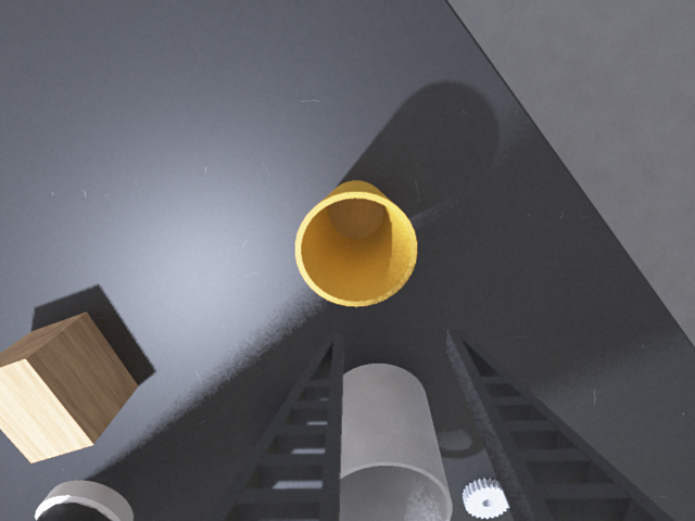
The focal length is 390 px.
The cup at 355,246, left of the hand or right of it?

I'd say left.

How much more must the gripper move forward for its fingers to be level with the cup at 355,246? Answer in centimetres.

It's 16.4cm.

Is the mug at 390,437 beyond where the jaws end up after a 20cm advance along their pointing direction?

No

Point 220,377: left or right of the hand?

Left, no doubt.

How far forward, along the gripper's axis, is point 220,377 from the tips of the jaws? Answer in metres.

Around 0.187m to go.

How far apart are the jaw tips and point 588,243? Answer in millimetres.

Looks like 246mm.

